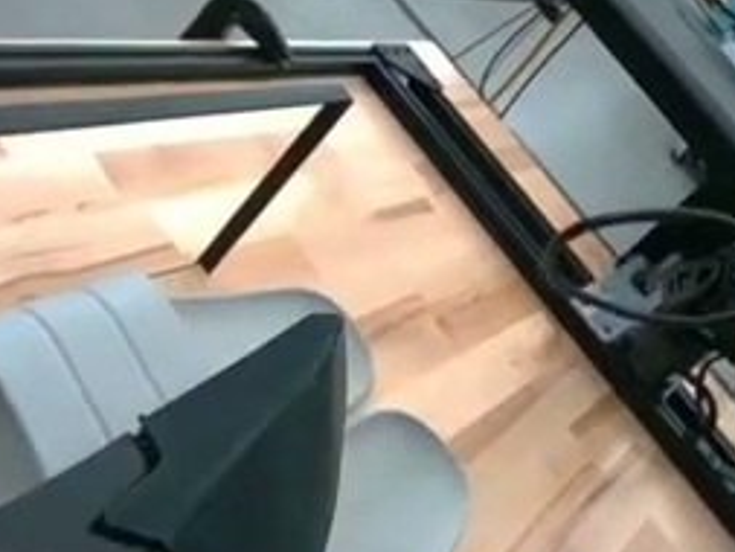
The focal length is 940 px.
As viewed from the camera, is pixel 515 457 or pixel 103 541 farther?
pixel 515 457

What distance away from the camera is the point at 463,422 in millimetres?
648

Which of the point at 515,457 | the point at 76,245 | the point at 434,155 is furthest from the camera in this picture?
the point at 434,155

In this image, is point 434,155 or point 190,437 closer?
point 190,437

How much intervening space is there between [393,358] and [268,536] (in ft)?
1.861

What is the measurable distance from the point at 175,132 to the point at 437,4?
128.27 inches

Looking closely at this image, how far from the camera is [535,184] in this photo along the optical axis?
93.9cm

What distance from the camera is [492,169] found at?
2.946ft

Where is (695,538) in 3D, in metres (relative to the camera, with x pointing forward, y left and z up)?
(0.726, -0.256, -0.203)

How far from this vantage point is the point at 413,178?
2.699ft

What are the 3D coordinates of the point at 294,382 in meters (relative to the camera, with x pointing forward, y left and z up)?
(0.088, 0.006, -0.009)

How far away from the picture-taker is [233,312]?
0.463 metres

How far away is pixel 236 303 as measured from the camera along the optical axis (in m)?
0.470

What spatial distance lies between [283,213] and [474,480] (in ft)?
0.739

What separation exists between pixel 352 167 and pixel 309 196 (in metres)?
0.076

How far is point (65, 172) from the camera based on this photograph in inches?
22.24

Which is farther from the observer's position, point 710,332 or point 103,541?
point 710,332

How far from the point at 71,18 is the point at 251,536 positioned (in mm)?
2361

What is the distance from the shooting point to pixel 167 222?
593mm

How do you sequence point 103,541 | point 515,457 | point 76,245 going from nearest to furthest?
point 103,541
point 76,245
point 515,457

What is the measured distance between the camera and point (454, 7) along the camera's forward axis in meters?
3.817

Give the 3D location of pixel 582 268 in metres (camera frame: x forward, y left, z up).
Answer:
(0.865, -0.201, 0.007)
